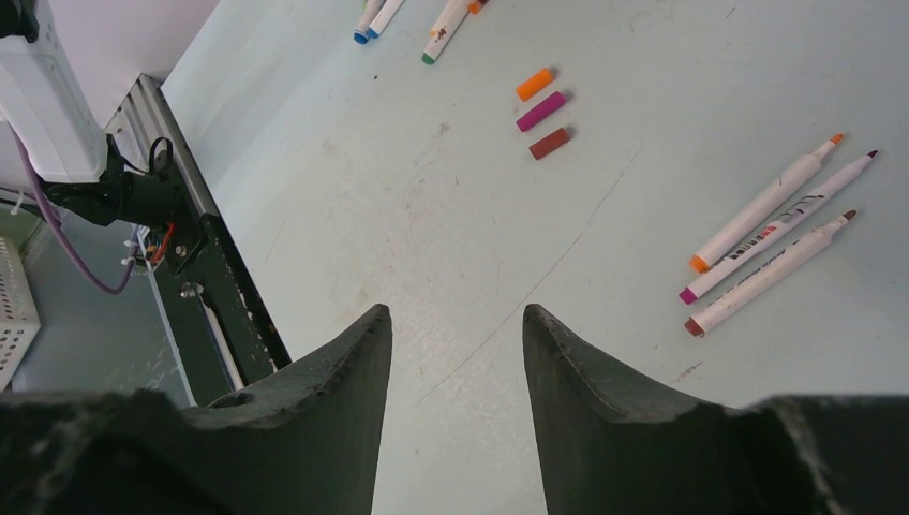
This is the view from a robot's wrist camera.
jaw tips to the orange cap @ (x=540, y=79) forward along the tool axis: 27cm.
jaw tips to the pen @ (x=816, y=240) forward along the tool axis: 10cm.
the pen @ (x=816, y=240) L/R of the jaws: Right.
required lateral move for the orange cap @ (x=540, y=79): Right.
